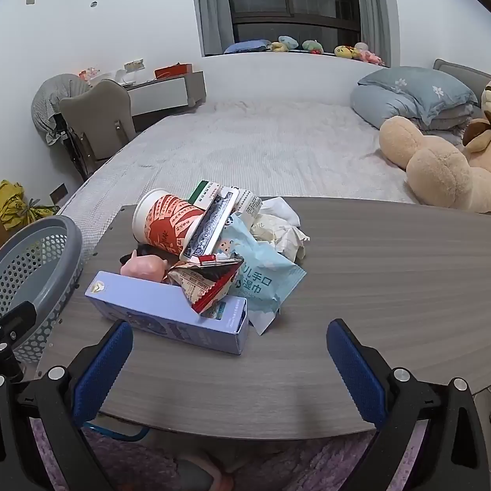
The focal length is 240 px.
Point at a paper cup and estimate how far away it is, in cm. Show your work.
Position in the image: (166, 220)
Edges: (152, 245), (177, 196)
Size in pixels = sqrt((177 - 152)^2 + (245 - 196)^2) = 55 px
Real size ≈ 6.1 cm
Distance = focal length * real size / size in pixels = 240 * 6.1 / 55 = 26.6 cm
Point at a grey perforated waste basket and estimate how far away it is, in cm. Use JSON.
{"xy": [37, 266], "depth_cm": 38.0}
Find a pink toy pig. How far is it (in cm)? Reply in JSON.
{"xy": [150, 268], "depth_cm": 24.0}
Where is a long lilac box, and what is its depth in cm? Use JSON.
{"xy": [153, 307], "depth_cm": 18.3}
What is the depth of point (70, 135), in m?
1.116
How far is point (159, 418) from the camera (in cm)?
15.9
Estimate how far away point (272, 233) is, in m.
0.243
